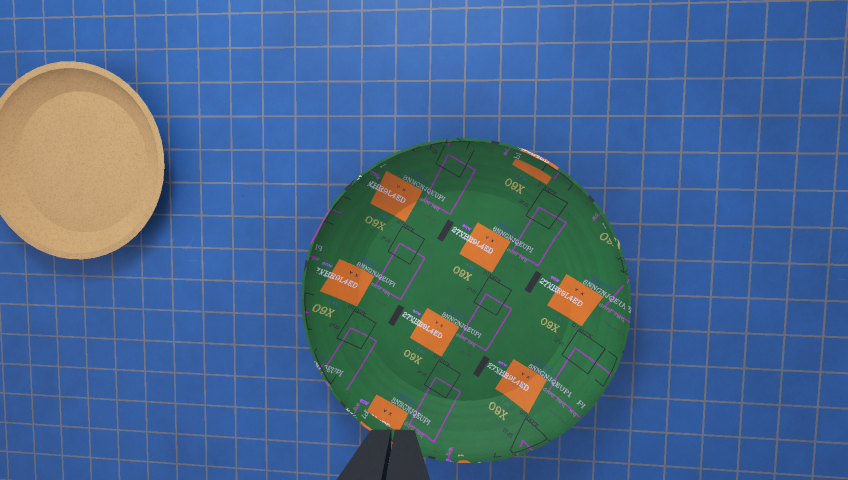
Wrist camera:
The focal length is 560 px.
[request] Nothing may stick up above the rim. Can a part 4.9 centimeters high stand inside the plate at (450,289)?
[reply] no
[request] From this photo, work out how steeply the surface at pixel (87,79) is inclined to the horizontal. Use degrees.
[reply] roughly 34°
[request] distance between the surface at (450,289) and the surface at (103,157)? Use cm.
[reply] roughly 27.1 centimeters
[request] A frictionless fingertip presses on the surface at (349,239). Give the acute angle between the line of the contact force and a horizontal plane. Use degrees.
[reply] roughly 57°
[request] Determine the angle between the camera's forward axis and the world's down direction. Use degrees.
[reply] roughly 8°
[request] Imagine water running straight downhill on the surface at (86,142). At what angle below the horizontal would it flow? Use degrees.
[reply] roughly 0°
